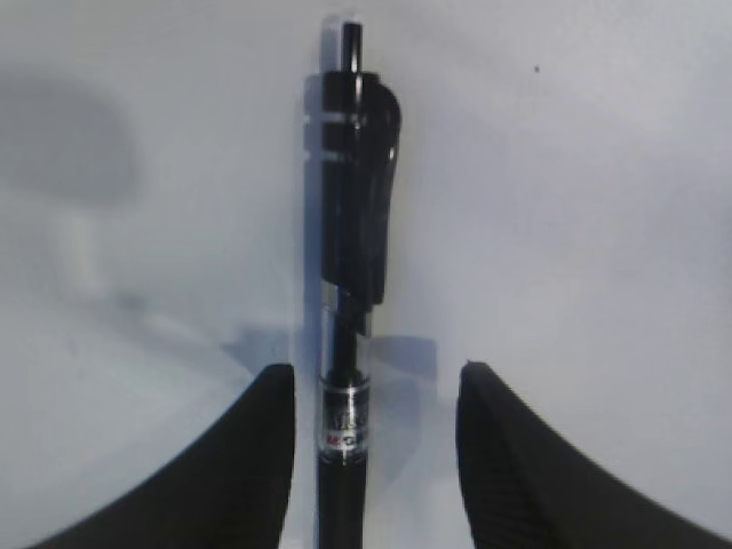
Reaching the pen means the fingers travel 0.3 centimeters left, 5.8 centimeters up and 0.8 centimeters forward.
